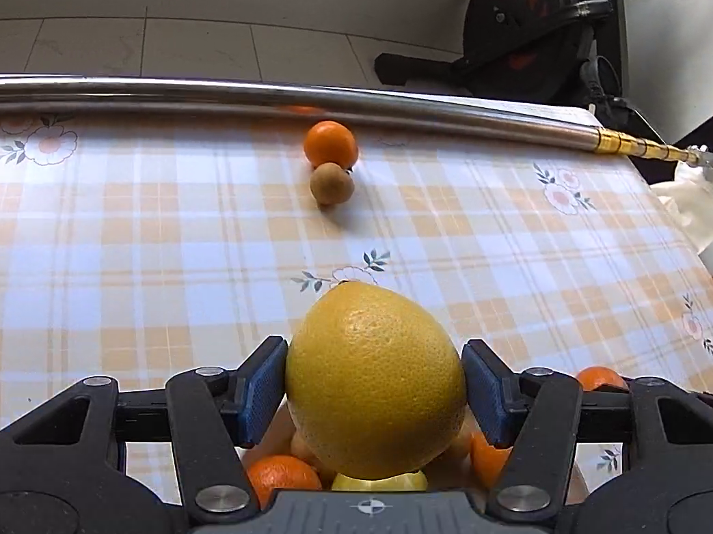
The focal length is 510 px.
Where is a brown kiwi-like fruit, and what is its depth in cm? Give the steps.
Position in the image: (331, 184)
Endpoints: (321, 165), (340, 204)
Size in pixels = √((340 - 321)² + (204 - 165)²) = 43 px
True size ≈ 2.9 cm
Depth = focal length × true size / size in pixels = 510 × 2.9 / 43 = 34.4 cm
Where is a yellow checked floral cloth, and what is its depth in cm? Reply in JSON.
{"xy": [75, 258], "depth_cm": 25.6}
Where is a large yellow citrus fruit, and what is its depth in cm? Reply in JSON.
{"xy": [376, 381], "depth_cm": 12.5}
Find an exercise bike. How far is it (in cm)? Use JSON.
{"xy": [540, 12], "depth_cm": 112.9}
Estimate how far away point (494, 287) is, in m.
0.352
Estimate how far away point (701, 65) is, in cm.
102.5
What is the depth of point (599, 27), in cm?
100.5
